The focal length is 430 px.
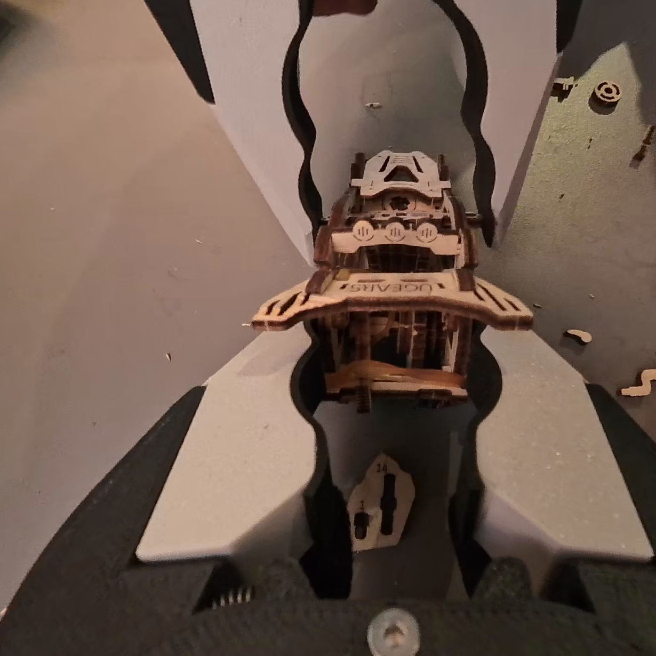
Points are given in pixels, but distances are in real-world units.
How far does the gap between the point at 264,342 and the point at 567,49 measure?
8.42 inches

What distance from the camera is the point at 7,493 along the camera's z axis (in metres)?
0.163

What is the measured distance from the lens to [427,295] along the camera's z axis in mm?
94

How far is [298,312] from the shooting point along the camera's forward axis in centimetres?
9.5

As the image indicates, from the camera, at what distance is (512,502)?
6.3 centimetres

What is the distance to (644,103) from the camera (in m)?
0.183

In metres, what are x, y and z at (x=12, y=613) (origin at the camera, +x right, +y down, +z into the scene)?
(-0.039, 0.037, 0.062)

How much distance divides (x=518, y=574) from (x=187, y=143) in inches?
8.21

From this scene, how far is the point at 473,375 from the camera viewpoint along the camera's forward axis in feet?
0.345

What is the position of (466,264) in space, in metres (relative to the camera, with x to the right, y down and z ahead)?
(0.038, -0.017, 0.110)

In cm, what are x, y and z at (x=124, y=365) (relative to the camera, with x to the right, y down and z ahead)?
(-7.2, 1.4, 17.4)

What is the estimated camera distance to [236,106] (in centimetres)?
12.0

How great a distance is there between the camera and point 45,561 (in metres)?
0.067

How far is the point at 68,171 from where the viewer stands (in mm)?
207
